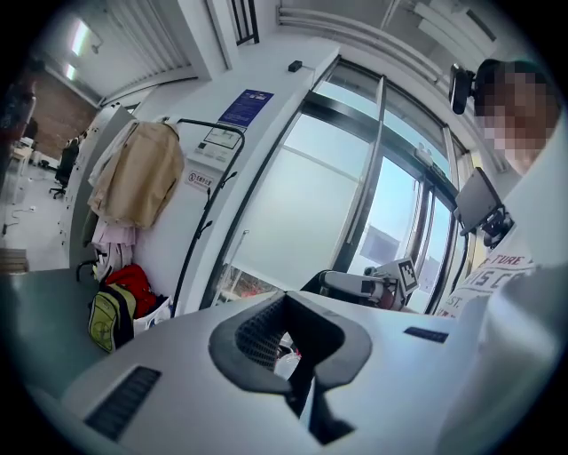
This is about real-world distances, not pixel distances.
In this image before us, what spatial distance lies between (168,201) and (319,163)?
1.77 meters

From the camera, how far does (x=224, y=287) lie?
1.46 metres

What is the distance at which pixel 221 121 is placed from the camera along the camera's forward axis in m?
1.12

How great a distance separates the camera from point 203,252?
1.03m

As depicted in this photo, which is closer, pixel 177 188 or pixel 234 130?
pixel 234 130

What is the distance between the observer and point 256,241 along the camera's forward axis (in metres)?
1.49

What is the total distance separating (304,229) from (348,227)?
509 mm

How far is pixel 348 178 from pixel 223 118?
5.342 ft

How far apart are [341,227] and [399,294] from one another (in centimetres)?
142.0

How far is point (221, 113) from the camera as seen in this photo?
113.3 centimetres

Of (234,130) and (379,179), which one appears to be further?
(379,179)

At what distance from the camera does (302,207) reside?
1536mm

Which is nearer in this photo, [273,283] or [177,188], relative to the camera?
[177,188]

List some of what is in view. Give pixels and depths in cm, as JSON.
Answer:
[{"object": "rack", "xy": [205, 213], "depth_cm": 79.5}]

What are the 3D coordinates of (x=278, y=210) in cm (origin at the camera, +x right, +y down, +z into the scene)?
(-8.4, -18.3, 152.6)

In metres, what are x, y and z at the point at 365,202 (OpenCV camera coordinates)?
(0.984, -0.296, 1.504)

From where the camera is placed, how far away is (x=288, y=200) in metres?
1.54

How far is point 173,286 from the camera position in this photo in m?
1.01
